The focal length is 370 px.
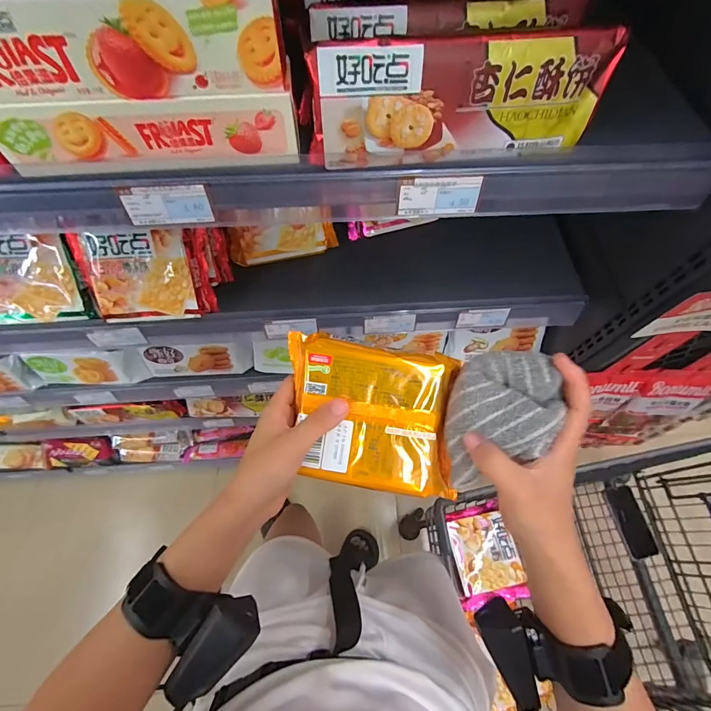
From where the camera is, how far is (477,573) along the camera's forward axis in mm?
645

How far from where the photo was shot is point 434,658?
338 mm

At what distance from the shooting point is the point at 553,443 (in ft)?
0.830

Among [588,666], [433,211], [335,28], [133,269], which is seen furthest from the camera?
[133,269]

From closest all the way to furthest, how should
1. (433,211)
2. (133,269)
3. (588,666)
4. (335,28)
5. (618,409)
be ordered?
(588,666)
(335,28)
(433,211)
(133,269)
(618,409)

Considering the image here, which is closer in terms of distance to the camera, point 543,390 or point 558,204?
point 543,390

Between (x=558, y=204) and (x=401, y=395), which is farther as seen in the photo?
(x=558, y=204)

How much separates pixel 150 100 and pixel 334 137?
0.137m

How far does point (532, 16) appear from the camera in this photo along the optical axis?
0.965 ft

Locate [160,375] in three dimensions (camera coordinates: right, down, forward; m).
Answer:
(-0.369, 0.038, 0.694)

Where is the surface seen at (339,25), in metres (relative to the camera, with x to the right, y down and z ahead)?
(-0.013, -0.254, 0.282)

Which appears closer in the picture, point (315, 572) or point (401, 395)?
point (401, 395)

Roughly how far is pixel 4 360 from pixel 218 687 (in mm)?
623

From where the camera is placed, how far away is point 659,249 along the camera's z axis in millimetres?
441

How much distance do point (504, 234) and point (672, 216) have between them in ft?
0.779

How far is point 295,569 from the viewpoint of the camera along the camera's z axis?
496mm

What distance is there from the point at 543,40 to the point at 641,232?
0.996 feet

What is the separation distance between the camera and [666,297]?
44.5cm

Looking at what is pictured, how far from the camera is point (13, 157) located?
0.958ft

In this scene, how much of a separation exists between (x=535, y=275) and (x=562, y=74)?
1.223 feet

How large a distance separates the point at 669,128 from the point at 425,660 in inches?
23.08

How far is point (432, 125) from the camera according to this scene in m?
0.295

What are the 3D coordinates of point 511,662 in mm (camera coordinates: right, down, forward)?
(115, 226, 269)
